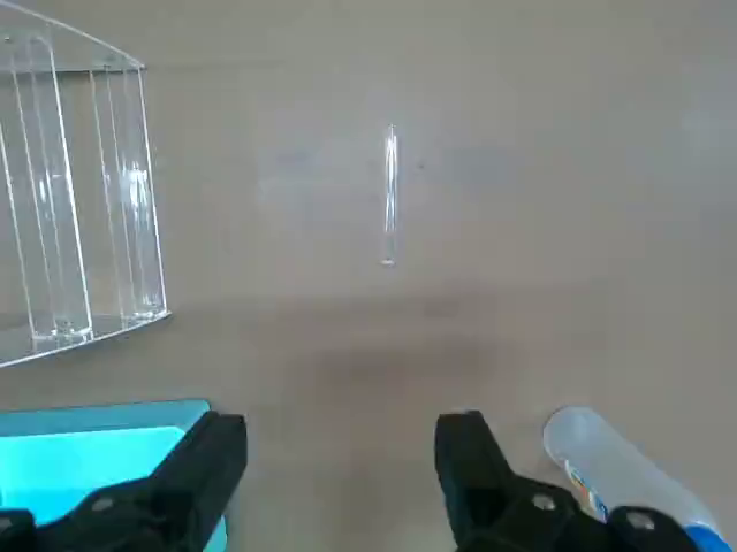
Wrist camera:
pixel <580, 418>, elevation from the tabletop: 2.7cm
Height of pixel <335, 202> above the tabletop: 0.0cm
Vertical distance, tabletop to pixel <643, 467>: 16.1cm
